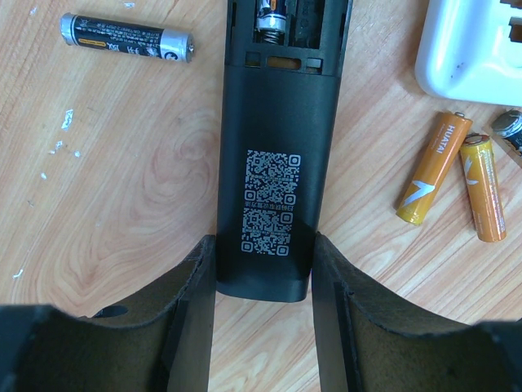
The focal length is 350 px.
Given that the loose dark battery at (127,37) won't move, must the black remote control at (274,155) go left or right to reach it?
left
If you use the white remote at (505,49) as a reference, is the loose dark battery at (127,37) on the left or the right in the photo?
left
Hey, in this wrist-cam shot, is the black remote control at (274,155) down or up from the loose dark battery at (127,37)?
down
Should the black remote control at (274,155) go down or up in the frame in order to reach the white remote at (505,49)?
up
